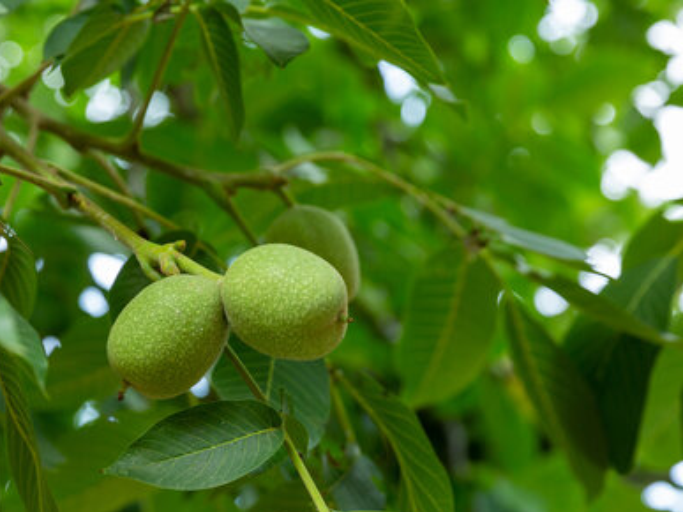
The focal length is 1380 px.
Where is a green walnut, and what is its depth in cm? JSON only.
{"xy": [286, 302], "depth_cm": 49.8}
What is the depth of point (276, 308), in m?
0.497
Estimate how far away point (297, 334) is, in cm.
50.4
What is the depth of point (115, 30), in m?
0.642
